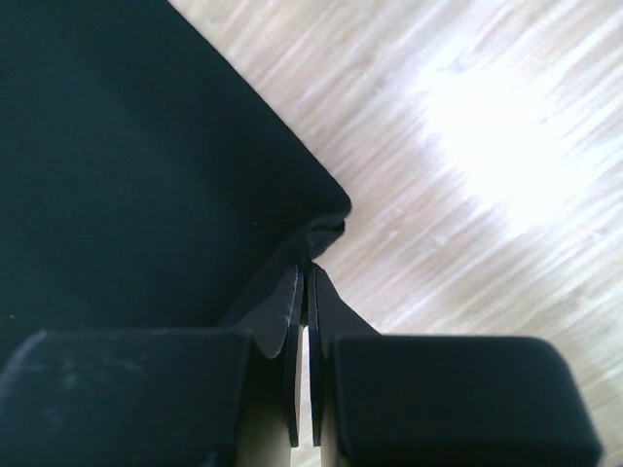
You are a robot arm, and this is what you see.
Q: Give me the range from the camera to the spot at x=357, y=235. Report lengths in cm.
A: 21.8 cm
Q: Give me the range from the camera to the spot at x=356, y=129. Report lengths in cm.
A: 20.2 cm
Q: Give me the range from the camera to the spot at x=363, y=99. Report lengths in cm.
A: 19.8 cm
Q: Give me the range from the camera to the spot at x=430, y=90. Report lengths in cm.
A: 19.2 cm
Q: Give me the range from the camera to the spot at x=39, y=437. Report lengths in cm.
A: 3.0 cm
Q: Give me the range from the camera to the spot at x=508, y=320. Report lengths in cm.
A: 22.1 cm
